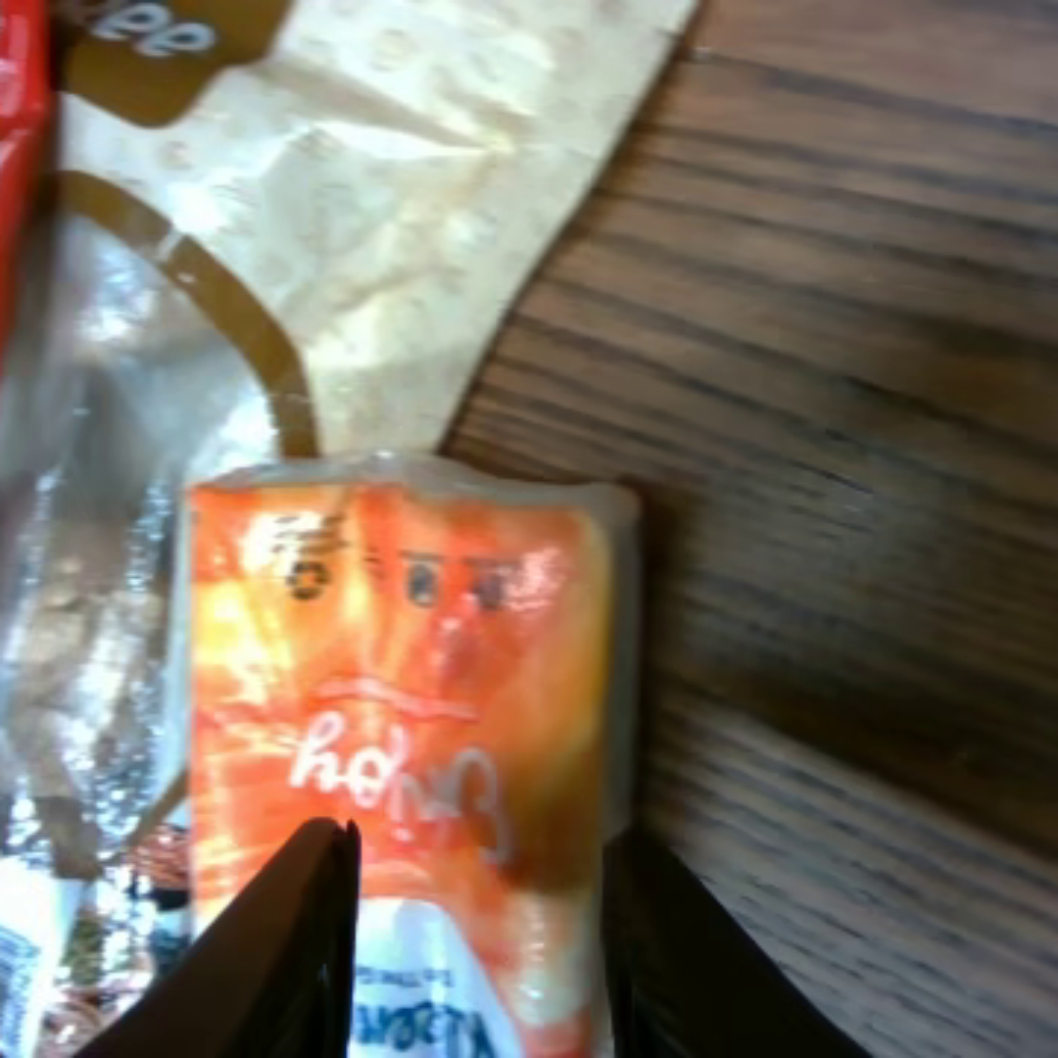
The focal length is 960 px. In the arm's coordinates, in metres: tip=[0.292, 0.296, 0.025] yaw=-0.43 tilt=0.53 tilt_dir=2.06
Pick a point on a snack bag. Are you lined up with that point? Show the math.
Snack bag: pixel (415, 586)
Where the gripper would land: (511, 849)
Error right in the picture ≈ -0.011 m
Error up in the picture ≈ 0.027 m
Picture right, in the arm's axes = (cos(yaw), sin(yaw)) = (cos(-0.43), sin(-0.43)) = (0.909, -0.417)
Picture up, in the arm's axes = (-sin(yaw), cos(yaw)) = (0.417, 0.909)
Move = error right × picture right + error up × picture up = -0.011 × (0.909, -0.417) + 0.027 × (0.417, 0.909) = (0.001, 0.029) m
New position = tip + move = (0.292, 0.296) + (0.001, 0.029) = (0.293, 0.325) m
Length of the move = √(0.001² + 0.029²) = 0.029 m
Lined up (within 0.02 m)? 0.029 ≥ 0.02, so no
